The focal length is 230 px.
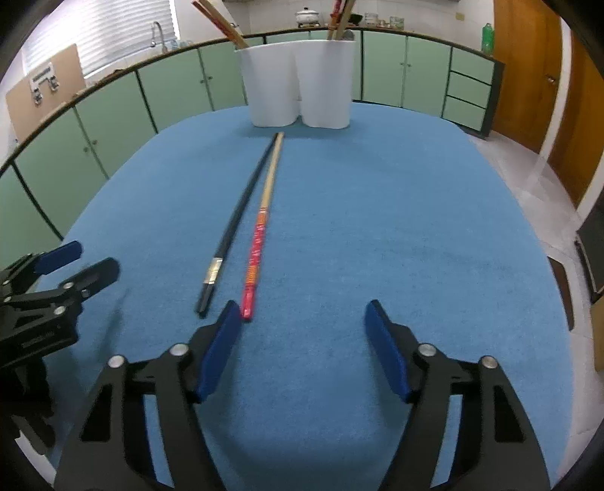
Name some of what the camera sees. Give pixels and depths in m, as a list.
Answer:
- blue cloth (378,227): 0.163 m
- black chopstick (230,234): 0.166 m
- red chopstick (259,246): 0.156 m
- white holder (298,83): 0.241 m

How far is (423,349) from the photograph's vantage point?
67 millimetres

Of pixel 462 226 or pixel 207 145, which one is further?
pixel 207 145

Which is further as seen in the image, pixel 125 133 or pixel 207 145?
pixel 125 133

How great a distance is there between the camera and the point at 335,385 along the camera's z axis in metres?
0.100

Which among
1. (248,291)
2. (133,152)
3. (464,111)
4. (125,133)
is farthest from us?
(464,111)

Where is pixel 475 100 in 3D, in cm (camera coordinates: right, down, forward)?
(137.5, -117.1, 117.2)

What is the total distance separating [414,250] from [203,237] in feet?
0.516

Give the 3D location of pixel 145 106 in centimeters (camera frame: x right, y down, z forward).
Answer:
(-93.6, -83.6, 94.0)

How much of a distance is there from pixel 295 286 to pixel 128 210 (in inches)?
8.63

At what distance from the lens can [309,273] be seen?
14.3cm

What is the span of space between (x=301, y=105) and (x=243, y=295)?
0.836 feet

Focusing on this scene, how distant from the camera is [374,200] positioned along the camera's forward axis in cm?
18.1

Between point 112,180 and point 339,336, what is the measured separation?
40.1cm

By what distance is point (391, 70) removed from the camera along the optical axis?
1.370 m

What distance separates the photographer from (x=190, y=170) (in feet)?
0.790

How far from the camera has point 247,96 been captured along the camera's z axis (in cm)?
26.1

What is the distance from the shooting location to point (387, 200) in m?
0.180
